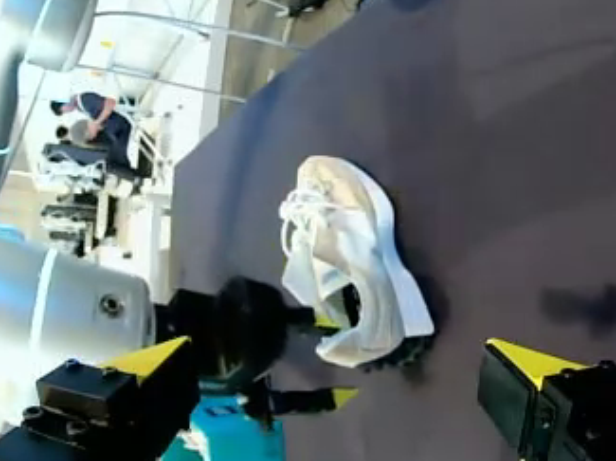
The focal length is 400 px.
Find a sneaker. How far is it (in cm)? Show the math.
Location: (336, 234)
Endpoints: (284, 279), (393, 241)
Size in the image = √((393 − 284)² + (279 − 241)²) = 115 px
Physical size ≈ 12.9 cm
Depth = focal length × physical size / size in the image = 400 × 12.9 / 115 = 44.9 cm
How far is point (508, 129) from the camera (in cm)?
37.4
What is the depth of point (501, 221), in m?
0.370
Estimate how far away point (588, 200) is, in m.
0.303
